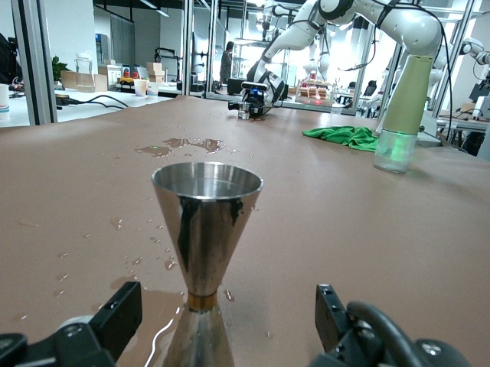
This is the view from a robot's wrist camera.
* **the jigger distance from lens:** 0.11 meters
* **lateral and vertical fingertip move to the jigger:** left by 0.00 meters, up by 0.06 meters
